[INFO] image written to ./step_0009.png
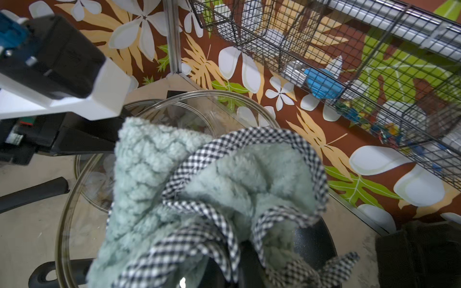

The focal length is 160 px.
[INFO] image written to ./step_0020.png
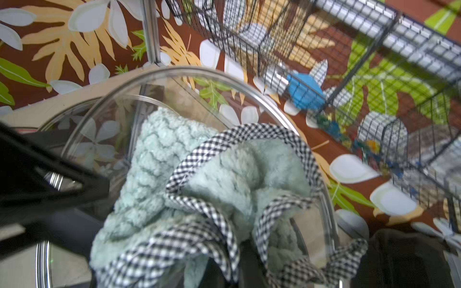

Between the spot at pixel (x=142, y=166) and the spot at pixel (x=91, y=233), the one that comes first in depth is the spot at pixel (x=142, y=166).
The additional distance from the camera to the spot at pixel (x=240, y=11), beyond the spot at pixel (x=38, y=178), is 28.4 centimeters.
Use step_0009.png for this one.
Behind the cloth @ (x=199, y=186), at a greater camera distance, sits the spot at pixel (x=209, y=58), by 53.6 centimeters.
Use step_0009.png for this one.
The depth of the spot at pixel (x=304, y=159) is 7.8 centimeters.
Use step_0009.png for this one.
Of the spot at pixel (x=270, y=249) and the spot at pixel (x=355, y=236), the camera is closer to the spot at pixel (x=270, y=249).
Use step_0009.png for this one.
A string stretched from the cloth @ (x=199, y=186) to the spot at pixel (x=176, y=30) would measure 73.5 centimeters.
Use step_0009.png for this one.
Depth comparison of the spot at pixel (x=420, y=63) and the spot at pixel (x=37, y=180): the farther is the spot at pixel (x=37, y=180).
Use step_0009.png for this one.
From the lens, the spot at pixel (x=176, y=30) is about 63.4 centimeters away.
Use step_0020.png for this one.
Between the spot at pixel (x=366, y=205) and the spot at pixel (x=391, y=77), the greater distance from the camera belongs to the spot at pixel (x=366, y=205).
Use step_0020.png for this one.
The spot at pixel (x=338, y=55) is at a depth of 30.6 centimeters.
